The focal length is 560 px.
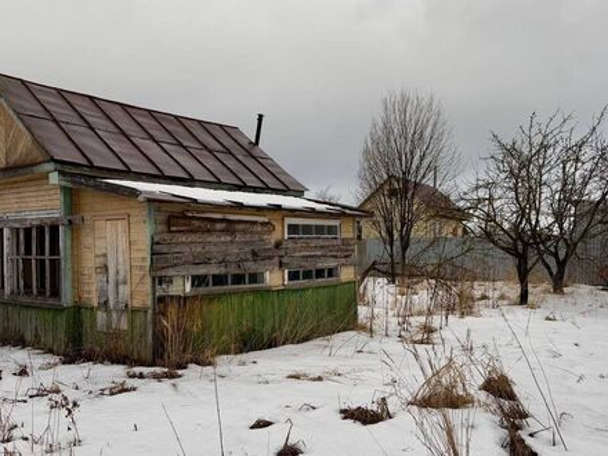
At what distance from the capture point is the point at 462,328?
1044 cm

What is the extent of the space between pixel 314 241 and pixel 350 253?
1.26 metres

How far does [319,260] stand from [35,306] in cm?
495

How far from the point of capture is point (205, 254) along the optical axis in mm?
8231

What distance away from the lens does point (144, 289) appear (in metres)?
7.80

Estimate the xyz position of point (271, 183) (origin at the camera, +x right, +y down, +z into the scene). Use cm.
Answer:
(-70, -96, 1205)

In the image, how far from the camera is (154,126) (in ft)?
38.6

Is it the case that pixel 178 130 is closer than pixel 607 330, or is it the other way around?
pixel 607 330

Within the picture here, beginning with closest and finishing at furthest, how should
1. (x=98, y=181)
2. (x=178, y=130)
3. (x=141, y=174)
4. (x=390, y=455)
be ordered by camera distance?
(x=390, y=455), (x=98, y=181), (x=141, y=174), (x=178, y=130)

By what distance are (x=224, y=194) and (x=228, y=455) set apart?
19.5 feet

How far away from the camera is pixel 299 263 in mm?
10039

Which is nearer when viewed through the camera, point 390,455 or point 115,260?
point 390,455

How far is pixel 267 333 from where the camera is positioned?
936 cm

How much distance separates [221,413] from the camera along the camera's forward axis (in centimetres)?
519

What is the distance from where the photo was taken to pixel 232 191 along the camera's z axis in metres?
11.0

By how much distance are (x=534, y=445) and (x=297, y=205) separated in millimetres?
6504

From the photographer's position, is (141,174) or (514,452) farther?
(141,174)

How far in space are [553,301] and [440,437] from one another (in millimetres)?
11592

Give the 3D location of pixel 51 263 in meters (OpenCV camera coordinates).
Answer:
(-4.96, 0.69, 11.03)

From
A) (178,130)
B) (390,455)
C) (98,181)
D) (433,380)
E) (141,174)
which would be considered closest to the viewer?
(390,455)

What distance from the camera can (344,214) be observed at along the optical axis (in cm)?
1105

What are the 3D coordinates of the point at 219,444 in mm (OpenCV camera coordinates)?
(-666, 1694, 4393)

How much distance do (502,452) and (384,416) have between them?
1.05 metres
